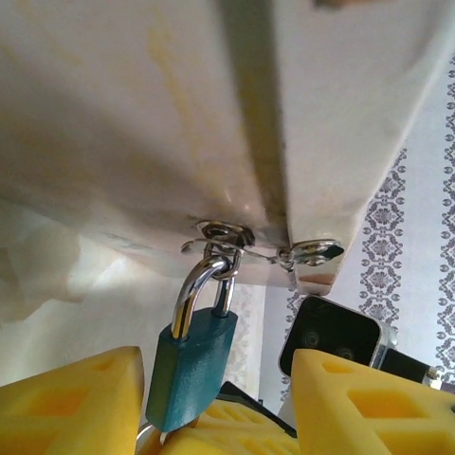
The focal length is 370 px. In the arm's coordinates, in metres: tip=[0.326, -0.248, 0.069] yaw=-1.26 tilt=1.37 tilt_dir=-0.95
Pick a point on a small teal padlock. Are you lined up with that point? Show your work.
Small teal padlock: at (191, 366)
Going straight down, the gripper lands at: (207, 365)
Error right in the picture ~ -0.007 m
Error up in the picture ~ 0.002 m
Picture right, in the arm's axes = (cos(yaw), sin(yaw)) = (cos(-1.26), sin(-1.26)) = (0.306, -0.952)
Picture up, in the arm's axes = (-sin(yaw), cos(yaw)) = (0.952, 0.306)
Move = error right * picture right + error up * picture up = -0.007 * (0.306, -0.952) + 0.002 * (0.952, 0.306) = (0.000, 0.007) m
Goal = tip + move = (0.326, -0.248) + (0.000, 0.007) = (0.326, -0.241) m
Length of the move = sqrt(0.000**2 + 0.007**2) = 0.007 m
Lined up (within 0.02 m)? 0.007 < 0.02, so yes
